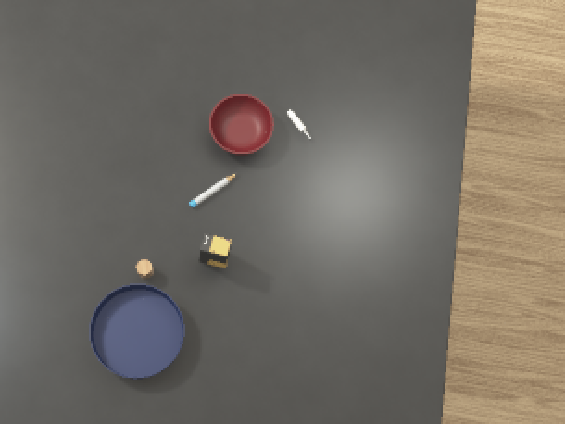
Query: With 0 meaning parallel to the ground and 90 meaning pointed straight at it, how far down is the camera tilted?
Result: 72 degrees
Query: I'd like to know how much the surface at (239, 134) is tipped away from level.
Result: 1 degree
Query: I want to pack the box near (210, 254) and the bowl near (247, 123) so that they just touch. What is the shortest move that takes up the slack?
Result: 5.6 inches
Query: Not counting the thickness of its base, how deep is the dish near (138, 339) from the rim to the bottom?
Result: 0.9 inches
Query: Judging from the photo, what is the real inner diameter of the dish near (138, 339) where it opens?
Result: 5.1 inches
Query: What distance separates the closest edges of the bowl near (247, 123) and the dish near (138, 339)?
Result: 9.1 inches
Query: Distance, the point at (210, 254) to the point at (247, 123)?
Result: 9.4 inches
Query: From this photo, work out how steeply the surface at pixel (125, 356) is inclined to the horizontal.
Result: 0 degrees
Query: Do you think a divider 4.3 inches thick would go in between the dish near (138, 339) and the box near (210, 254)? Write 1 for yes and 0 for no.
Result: 0
